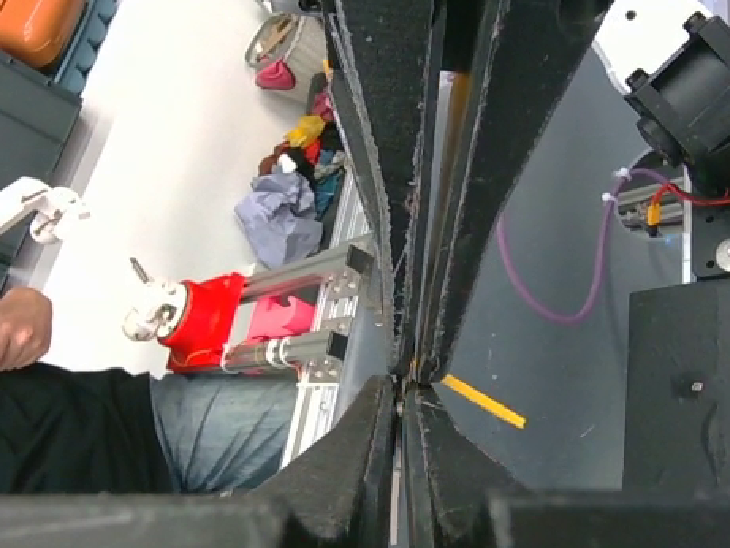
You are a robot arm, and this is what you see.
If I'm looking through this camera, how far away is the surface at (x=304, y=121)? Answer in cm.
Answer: 267.3 cm
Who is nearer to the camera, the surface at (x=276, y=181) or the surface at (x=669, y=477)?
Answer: the surface at (x=669, y=477)
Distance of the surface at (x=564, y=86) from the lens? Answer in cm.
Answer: 10.4 cm
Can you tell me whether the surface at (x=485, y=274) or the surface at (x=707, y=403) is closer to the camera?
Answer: the surface at (x=707, y=403)
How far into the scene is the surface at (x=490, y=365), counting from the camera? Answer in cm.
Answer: 60.2 cm
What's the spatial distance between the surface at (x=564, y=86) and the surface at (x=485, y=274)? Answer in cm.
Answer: 56.2 cm
